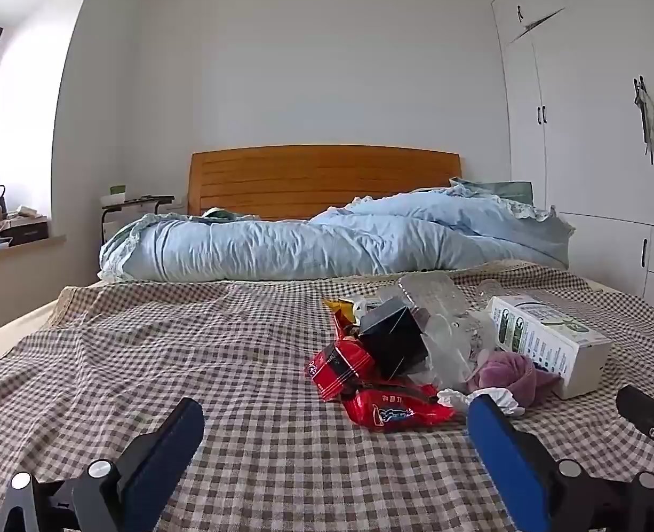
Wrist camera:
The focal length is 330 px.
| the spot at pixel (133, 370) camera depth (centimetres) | 34.0 |
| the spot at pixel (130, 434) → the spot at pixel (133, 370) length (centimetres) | 15.0 |
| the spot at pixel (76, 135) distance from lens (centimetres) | 138.5 |
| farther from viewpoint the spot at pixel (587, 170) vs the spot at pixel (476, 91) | spot at pixel (476, 91) |
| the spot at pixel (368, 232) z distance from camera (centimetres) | 91.9 |
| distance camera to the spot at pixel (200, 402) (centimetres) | 27.2 |
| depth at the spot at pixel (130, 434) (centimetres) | 21.1 |
